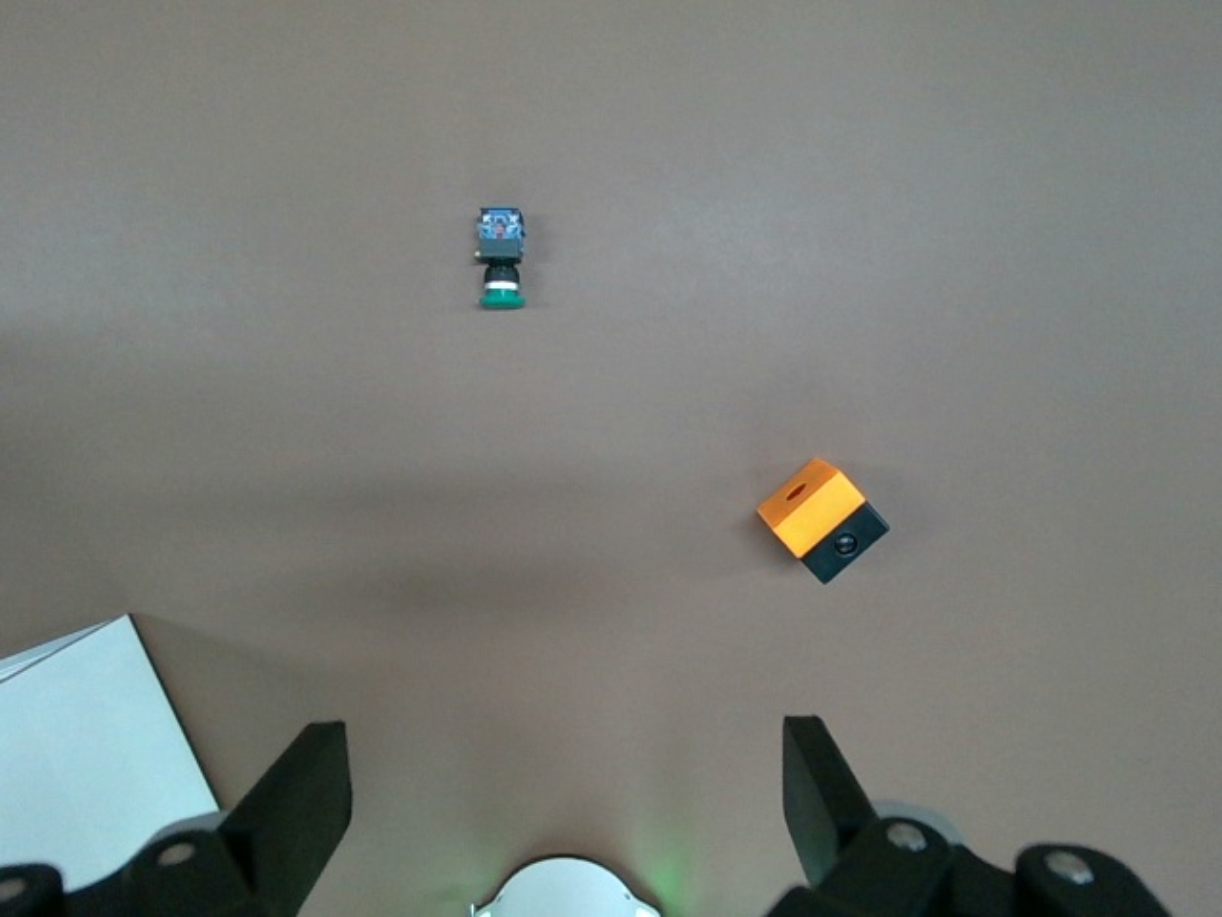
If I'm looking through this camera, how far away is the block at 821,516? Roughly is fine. Approx. 0.59 meters
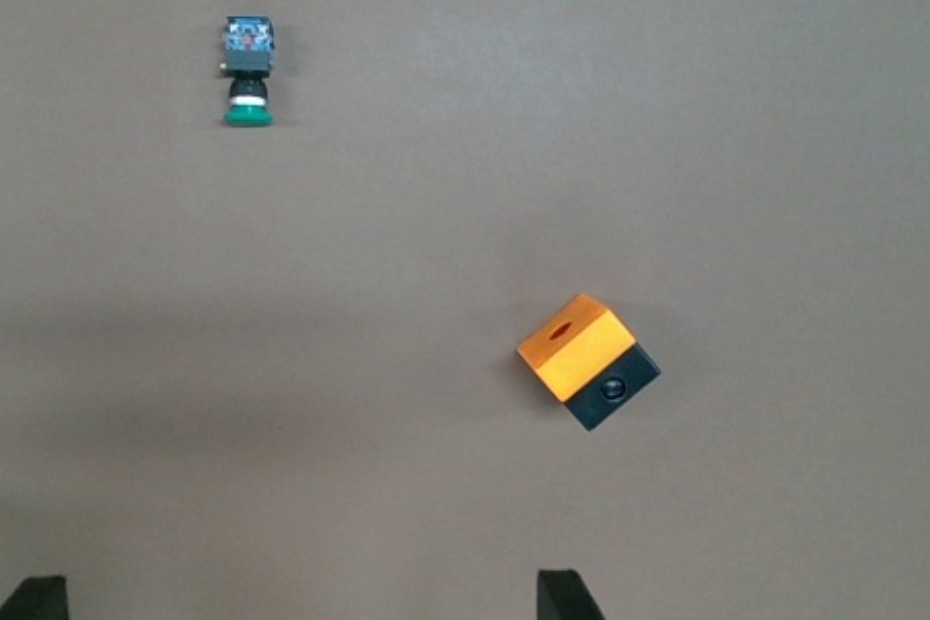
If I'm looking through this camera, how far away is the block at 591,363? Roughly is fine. Approx. 0.59 meters
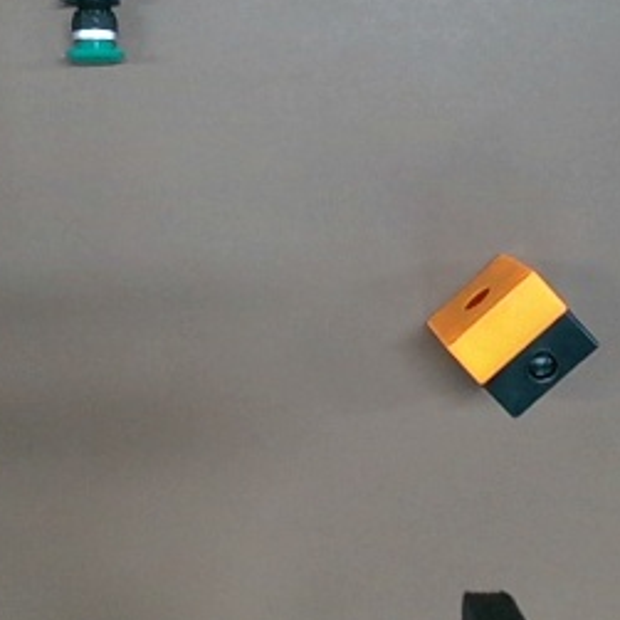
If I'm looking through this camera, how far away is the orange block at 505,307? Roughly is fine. Approx. 0.59 meters
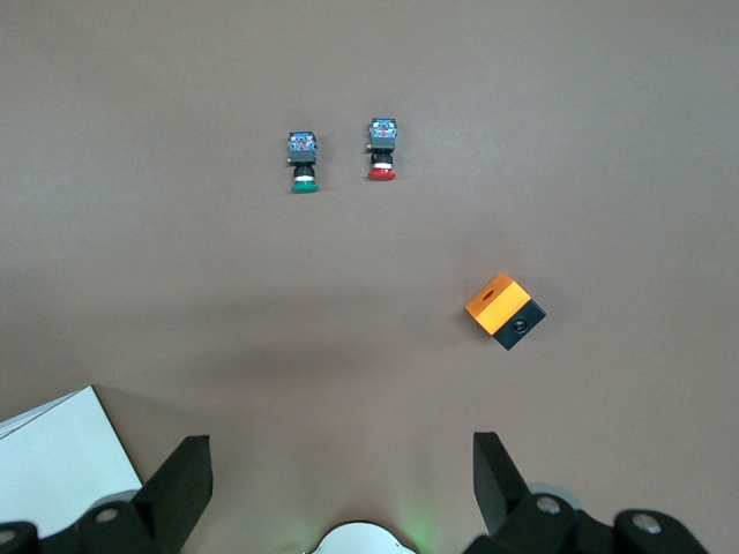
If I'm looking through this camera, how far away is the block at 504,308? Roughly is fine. Approx. 0.58 meters
